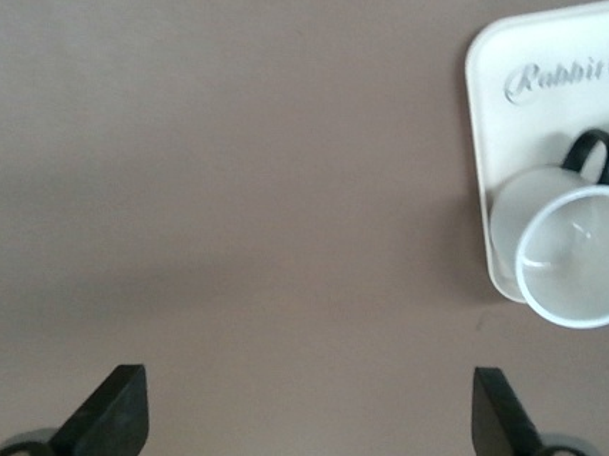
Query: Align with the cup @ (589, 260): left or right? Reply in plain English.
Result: Right for the cup @ (589, 260).
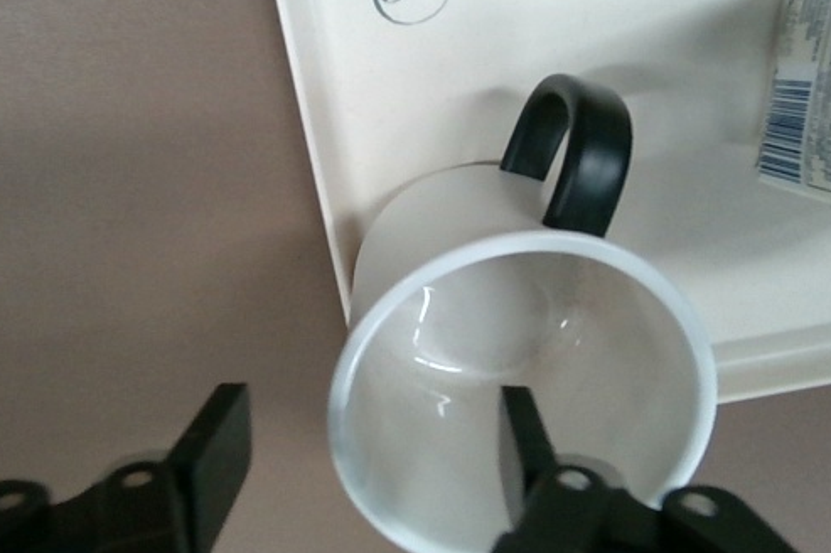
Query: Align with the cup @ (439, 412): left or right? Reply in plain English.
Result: Right for the cup @ (439, 412).
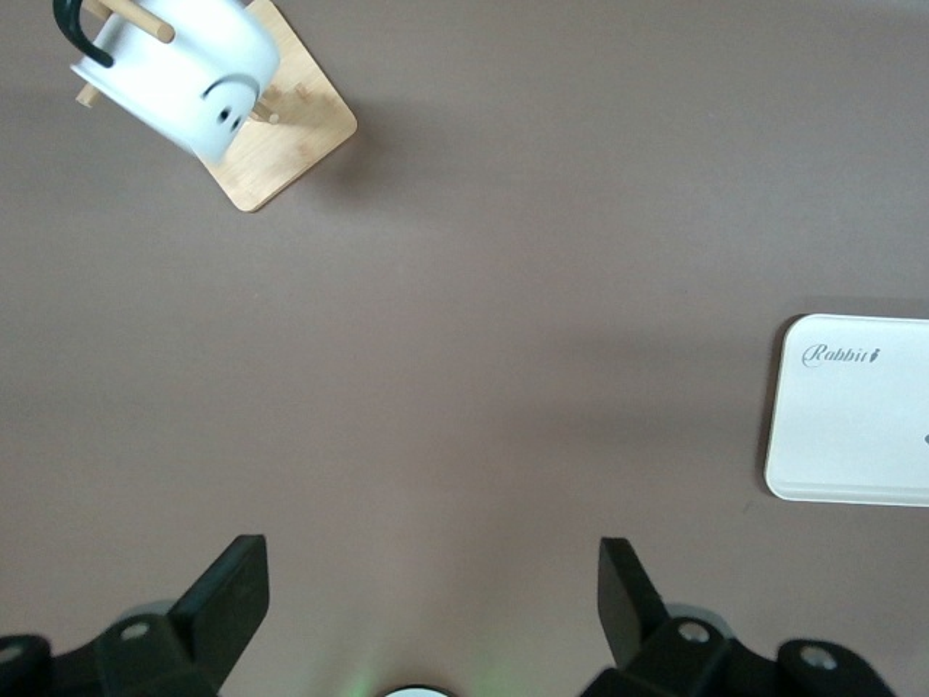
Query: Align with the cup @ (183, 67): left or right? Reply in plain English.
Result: Left for the cup @ (183, 67).
